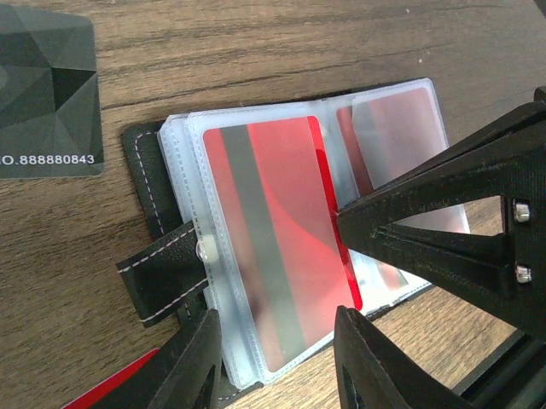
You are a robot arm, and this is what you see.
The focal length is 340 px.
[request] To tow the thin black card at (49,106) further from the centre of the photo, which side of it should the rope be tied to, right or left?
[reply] left
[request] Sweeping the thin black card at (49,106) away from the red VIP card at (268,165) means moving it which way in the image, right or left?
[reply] left
